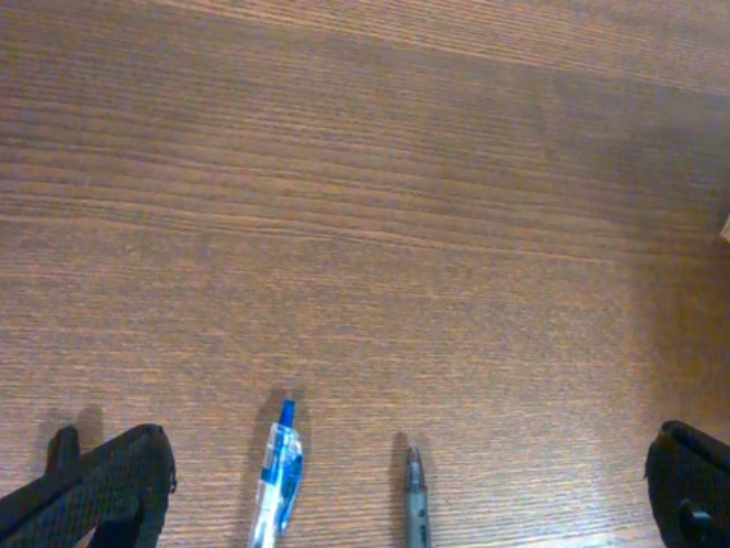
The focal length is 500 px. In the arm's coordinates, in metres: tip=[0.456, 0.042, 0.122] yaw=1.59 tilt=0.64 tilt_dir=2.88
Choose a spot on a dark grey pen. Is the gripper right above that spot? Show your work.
Dark grey pen: pixel (415, 495)
Where the gripper would land: (357, 393)
Gap right in the picture ~ 0.026 m
Gap up in the picture ~ -0.044 m
Picture right, in the arm's axes = (cos(yaw), sin(yaw)) = (cos(1.59), sin(1.59)) = (-0.019, 1.000)
Picture up, in the arm's axes = (-sin(yaw), cos(yaw)) = (-1.000, -0.019)
Move = gap right * picture right + gap up * picture up = 0.026 * (-0.019, 1.000) + (-0.044) * (-1.000, -0.019) = (0.044, 0.027) m
New position = tip + move = (0.456, 0.042) + (0.044, 0.027) = (0.500, 0.069) m
Length of the move = sqrt(0.044**2 + 0.027**2) = 0.052 m
Lined up (within 0.02 m)? 0.052 >= 0.02, so no
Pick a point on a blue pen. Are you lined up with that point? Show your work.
Blue pen: pixel (280, 472)
Where the gripper would land: (357, 393)
Gap right in the picture ~ -0.032 m
Gap up in the picture ~ -0.031 m
Picture right, in the arm's axes = (cos(yaw), sin(yaw)) = (cos(1.59), sin(1.59)) = (-0.019, 1.000)
Picture up, in the arm's axes = (-sin(yaw), cos(yaw)) = (-1.000, -0.019)
Move = gap right * picture right + gap up * picture up = -0.032 * (-0.019, 1.000) + (-0.031) * (-1.000, -0.019) = (0.032, -0.031) m
New position = tip + move = (0.456, 0.042) + (0.032, -0.031) = (0.488, 0.011) m
Length of the move = sqrt(0.032**2 + (-0.031)**2) = 0.045 m
Lined up (within 0.02 m)? 0.045 >= 0.02, so no
